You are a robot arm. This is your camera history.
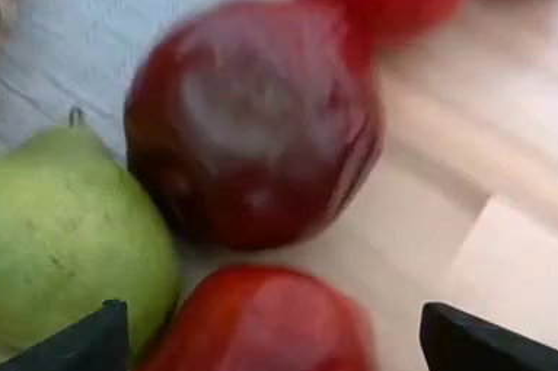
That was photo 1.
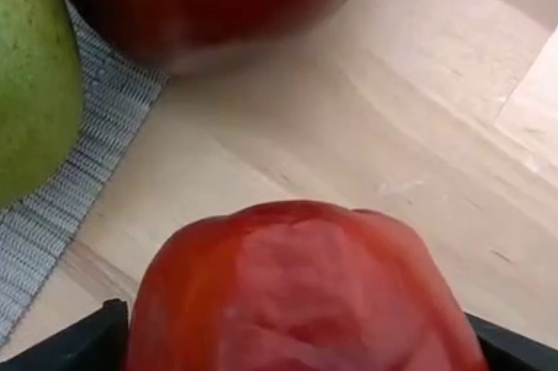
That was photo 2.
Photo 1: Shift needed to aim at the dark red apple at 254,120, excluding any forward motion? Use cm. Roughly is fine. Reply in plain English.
The offset is 1cm left and 4cm up.
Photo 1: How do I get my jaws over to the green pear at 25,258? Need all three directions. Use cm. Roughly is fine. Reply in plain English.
Move 6cm left, 1cm up and 1cm forward.
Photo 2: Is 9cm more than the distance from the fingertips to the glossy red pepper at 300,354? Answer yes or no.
Yes
